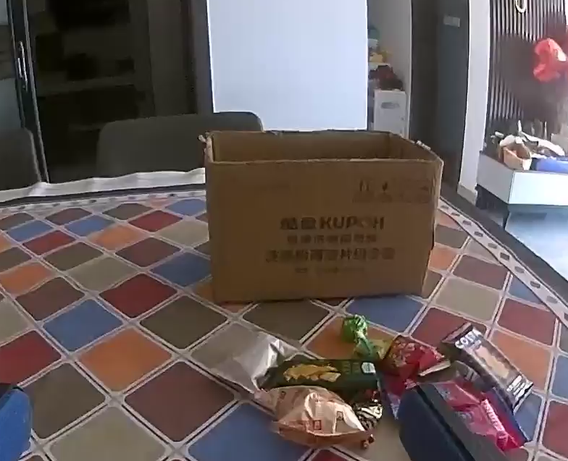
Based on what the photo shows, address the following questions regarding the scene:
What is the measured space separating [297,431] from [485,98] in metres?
2.819

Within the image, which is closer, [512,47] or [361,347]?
[361,347]

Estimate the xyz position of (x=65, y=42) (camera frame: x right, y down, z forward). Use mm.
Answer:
(-1079, -997, 1945)

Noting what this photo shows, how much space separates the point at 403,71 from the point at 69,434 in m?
3.997

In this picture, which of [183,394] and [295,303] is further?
[295,303]

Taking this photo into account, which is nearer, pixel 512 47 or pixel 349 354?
pixel 349 354

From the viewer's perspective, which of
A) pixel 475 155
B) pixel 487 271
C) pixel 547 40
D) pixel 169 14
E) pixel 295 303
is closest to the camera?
pixel 295 303

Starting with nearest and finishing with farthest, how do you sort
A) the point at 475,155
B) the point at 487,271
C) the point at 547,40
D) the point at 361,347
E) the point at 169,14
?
the point at 361,347
the point at 487,271
the point at 169,14
the point at 547,40
the point at 475,155

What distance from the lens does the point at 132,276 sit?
0.508m

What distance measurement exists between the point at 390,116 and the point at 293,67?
7.893ft

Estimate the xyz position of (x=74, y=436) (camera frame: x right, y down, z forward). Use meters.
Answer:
(-0.155, 0.156, 0.283)

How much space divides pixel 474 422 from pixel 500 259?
341 millimetres

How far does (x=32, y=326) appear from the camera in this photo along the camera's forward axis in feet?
1.325

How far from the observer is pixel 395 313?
1.478 ft

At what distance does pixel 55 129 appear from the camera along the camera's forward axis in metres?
2.200

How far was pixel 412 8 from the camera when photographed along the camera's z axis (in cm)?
332.3

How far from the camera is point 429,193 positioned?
0.429 metres

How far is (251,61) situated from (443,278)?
128.0 centimetres

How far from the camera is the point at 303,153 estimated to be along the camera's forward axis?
0.547m

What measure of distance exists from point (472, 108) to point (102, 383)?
298.1 centimetres

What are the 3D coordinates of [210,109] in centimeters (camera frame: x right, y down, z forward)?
(-26.4, -45.3, 160.4)

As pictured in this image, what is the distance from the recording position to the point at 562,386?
1.111 feet

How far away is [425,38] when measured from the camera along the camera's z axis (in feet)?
11.207
